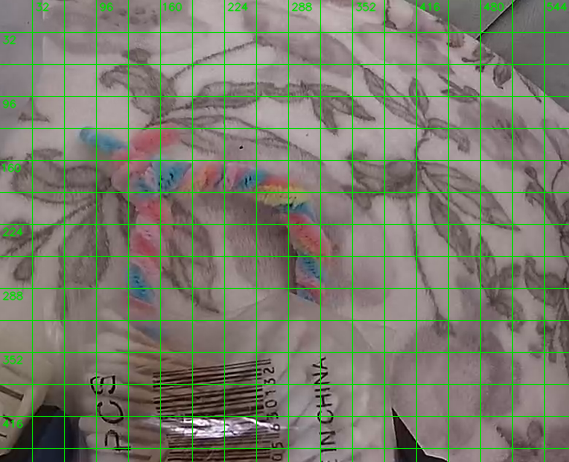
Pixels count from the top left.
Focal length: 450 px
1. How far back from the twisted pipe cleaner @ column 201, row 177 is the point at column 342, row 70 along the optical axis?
85mm
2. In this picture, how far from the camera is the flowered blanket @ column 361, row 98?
207mm
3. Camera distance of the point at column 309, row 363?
104mm
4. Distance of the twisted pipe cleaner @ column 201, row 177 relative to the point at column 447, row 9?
226mm
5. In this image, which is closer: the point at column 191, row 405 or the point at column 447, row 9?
The point at column 191, row 405
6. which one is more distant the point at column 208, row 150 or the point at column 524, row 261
The point at column 524, row 261
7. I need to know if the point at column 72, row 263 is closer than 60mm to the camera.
No
